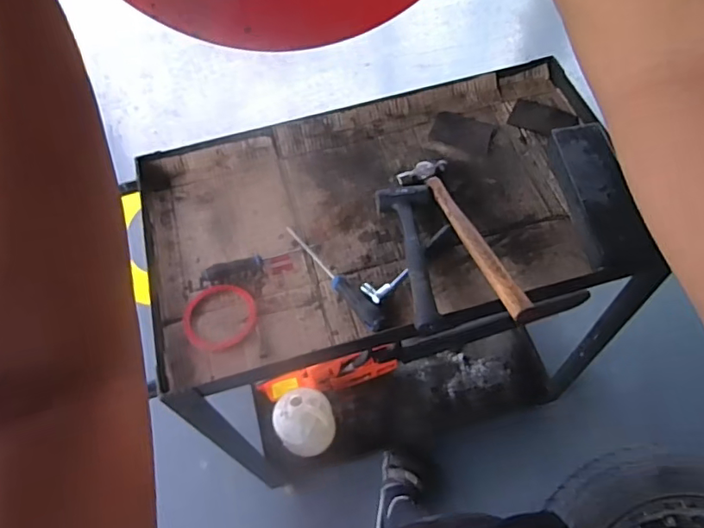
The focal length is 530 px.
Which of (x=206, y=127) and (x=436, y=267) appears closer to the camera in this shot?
(x=436, y=267)

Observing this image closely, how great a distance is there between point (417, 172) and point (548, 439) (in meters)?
0.909

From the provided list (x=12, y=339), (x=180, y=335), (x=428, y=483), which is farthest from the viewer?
(x=428, y=483)

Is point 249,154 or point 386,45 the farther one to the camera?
point 386,45

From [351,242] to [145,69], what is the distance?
1913mm

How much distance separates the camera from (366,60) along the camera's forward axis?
7.483 feet

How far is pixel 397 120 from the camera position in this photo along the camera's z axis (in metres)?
1.003

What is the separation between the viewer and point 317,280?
850 mm

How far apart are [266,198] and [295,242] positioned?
5.05 inches

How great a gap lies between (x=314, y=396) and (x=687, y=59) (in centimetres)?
122.4

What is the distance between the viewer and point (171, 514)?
1454 millimetres

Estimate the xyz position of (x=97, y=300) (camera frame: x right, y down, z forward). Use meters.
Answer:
(-0.123, 0.018, 0.257)

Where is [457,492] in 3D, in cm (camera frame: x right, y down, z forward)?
(28.3, 61.0, 142.4)

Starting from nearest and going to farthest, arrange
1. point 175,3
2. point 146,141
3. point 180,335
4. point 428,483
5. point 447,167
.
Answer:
1. point 175,3
2. point 180,335
3. point 447,167
4. point 428,483
5. point 146,141

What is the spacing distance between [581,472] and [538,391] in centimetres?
30.8

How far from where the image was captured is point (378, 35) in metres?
2.236

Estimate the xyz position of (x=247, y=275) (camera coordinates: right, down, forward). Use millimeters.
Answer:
(-172, 19, 871)

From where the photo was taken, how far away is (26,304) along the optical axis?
0.227 metres

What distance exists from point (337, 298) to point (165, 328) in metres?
0.275

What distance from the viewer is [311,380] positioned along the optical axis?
1.444 metres

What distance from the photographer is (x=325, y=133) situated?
99.3cm

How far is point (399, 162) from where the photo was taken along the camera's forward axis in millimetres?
964

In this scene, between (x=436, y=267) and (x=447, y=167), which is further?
(x=447, y=167)
